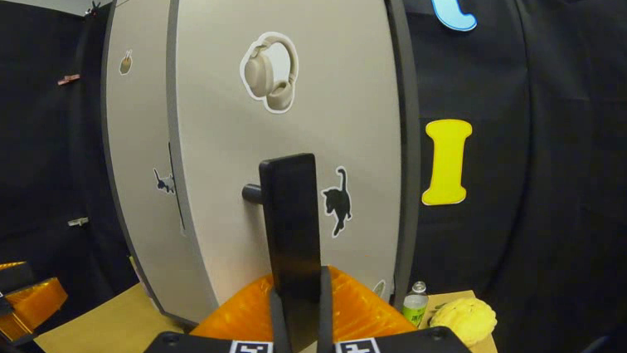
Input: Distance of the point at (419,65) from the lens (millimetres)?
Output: roughly 718 mm
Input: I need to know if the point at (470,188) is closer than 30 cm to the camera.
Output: no
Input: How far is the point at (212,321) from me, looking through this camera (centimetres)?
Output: roughly 9.2 cm
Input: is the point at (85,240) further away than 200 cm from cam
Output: no
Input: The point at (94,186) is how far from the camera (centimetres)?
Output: roughly 83.5 cm
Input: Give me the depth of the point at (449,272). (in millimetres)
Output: roughly 891 mm
